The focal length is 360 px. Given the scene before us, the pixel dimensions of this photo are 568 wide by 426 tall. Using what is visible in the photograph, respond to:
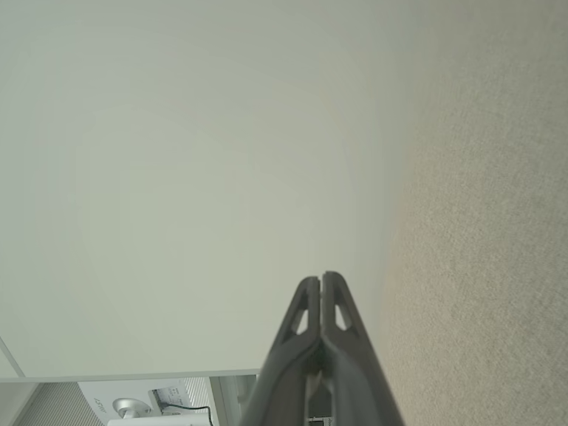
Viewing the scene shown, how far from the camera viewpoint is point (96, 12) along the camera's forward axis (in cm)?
46.9

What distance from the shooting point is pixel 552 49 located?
163 millimetres

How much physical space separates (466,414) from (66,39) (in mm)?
582

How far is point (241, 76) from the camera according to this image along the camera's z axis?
0.50 meters

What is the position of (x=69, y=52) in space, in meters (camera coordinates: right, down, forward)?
(-0.264, -0.198, 0.493)

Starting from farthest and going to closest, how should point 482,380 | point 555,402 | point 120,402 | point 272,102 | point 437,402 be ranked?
point 120,402 → point 272,102 → point 437,402 → point 482,380 → point 555,402

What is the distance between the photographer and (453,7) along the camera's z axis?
265 millimetres

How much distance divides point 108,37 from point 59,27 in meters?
0.06

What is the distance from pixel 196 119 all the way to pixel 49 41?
0.19 metres

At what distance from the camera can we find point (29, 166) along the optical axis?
1.902ft

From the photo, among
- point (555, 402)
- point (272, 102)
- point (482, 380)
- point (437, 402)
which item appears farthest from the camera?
point (272, 102)

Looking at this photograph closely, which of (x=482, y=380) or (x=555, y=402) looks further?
(x=482, y=380)

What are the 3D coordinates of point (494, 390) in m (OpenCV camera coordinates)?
(0.123, 0.104, 0.192)

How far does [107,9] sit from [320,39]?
9.99 inches

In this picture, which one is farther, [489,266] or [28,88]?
[28,88]

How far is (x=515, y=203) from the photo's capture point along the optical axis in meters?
0.18

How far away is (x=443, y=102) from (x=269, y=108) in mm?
284

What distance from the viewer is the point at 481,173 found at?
0.22 meters

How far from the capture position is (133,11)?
1.530 ft

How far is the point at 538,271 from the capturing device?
16.4 cm

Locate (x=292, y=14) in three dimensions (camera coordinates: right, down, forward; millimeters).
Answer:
(11, -239, 464)

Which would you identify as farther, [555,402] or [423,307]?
[423,307]

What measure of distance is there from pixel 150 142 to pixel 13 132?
0.632 ft
